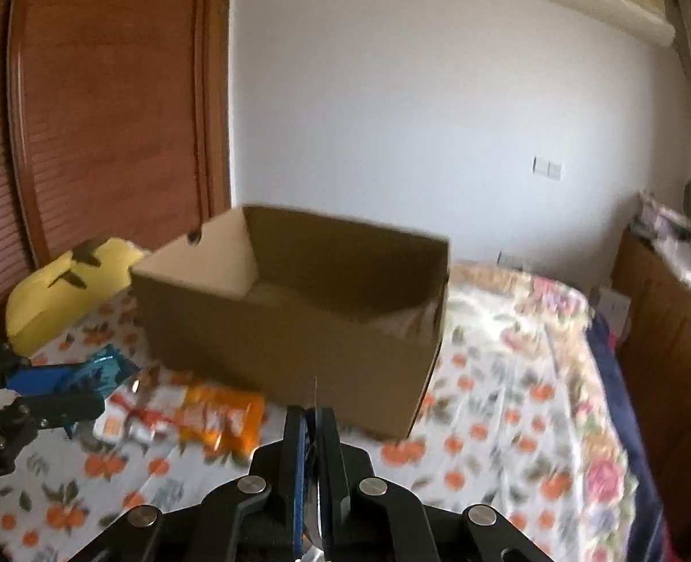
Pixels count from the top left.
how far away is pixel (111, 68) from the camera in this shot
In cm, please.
In camera coordinates, pixel (111, 68) has a depth of 67.5 centimeters.
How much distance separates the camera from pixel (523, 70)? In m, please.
In this image, the depth of pixel (523, 70) is roughly 1.482 meters.
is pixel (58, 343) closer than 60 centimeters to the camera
Yes
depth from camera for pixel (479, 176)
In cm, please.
The estimated depth of pixel (479, 176) from the camera is 183.4 centimeters.
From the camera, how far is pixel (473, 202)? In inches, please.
In this image, the depth of pixel (473, 202) is roughly 75.1 inches.
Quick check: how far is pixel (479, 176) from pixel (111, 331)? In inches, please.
Straight-line distance, pixel (479, 176) to pixel (111, 331): 75.2 inches.
